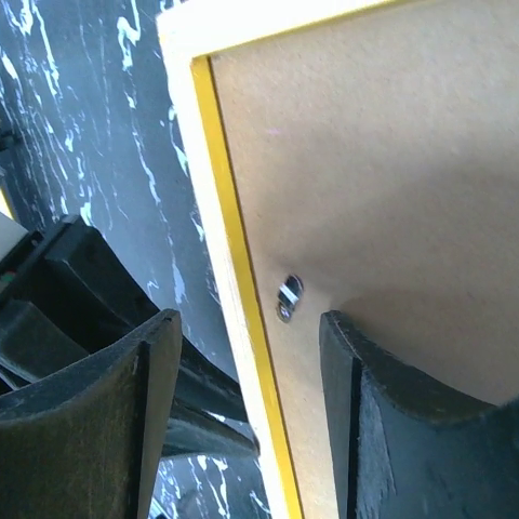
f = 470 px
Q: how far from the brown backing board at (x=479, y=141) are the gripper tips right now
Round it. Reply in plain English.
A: The gap is 3 inches.
